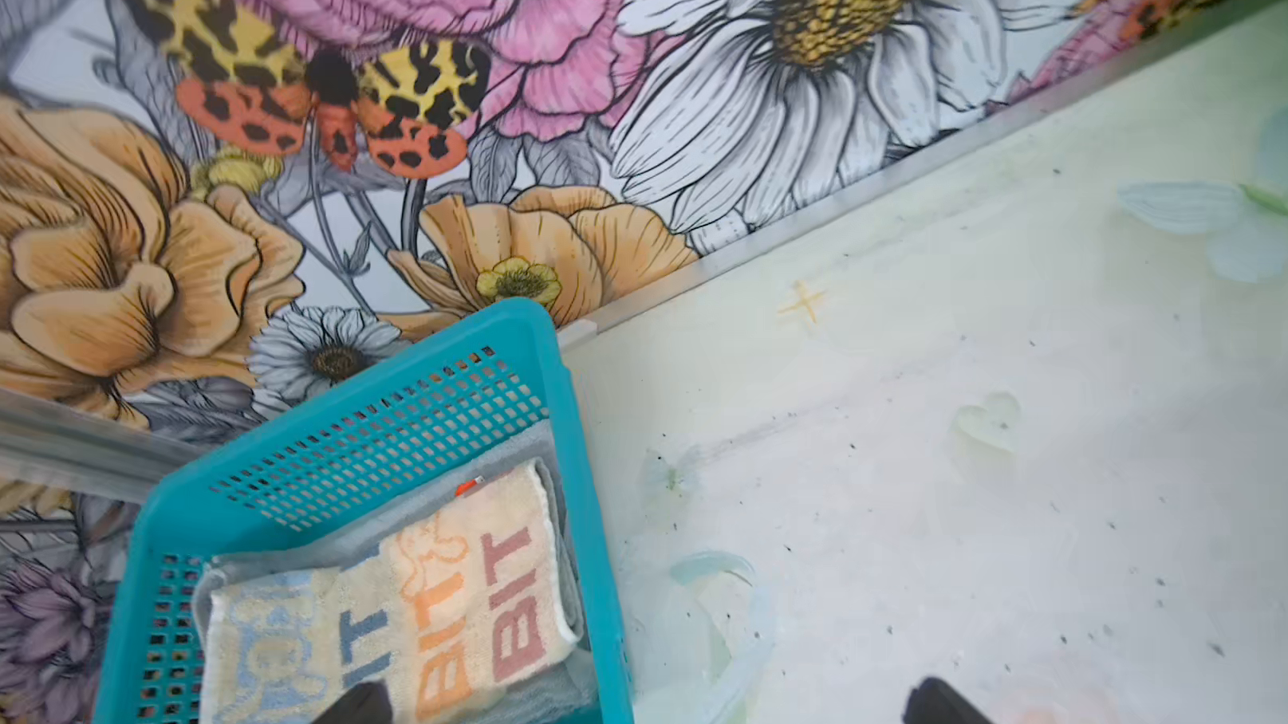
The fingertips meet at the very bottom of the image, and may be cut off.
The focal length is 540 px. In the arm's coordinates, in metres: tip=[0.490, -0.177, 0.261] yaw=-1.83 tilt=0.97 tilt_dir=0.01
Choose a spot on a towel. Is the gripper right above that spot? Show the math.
Towel: pixel (443, 617)
Where the gripper would land: (805, 696)
Gap right in the picture ~ -0.222 m
Gap up in the picture ~ 0.046 m
Picture right, in the arm's axes = (cos(yaw), sin(yaw)) = (cos(-1.83), sin(-1.83)) = (-0.256, -0.967)
Picture up, in the arm's axes = (-sin(yaw), cos(yaw)) = (0.967, -0.256)
Move = gap right * picture right + gap up * picture up = -0.222 * (-0.256, -0.967) + 0.046 * (0.967, -0.256) = (0.101, 0.203) m
New position = tip + move = (0.490, -0.177) + (0.101, 0.203) = (0.591, 0.026) m
Distance to move = sqrt(0.101**2 + 0.203**2) = 0.227 m
Lined up (within 0.02 m)? 0.227 >= 0.02, so no
